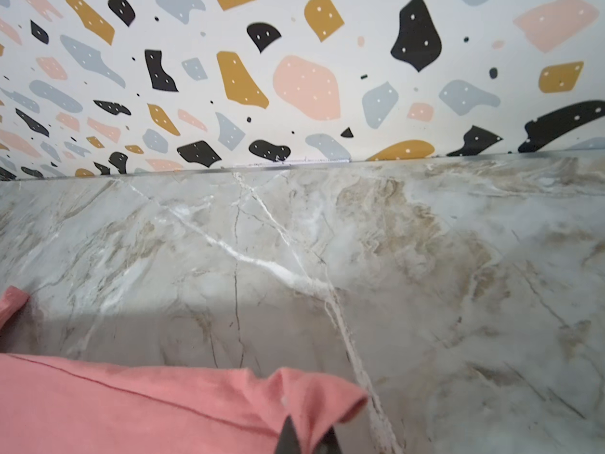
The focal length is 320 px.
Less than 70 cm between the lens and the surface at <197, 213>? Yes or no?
yes
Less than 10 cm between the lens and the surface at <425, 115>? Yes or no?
no
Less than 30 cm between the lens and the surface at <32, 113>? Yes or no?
no
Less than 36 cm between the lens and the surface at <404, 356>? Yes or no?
yes
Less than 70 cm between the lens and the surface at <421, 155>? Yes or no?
yes
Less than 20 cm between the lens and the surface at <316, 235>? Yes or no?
no
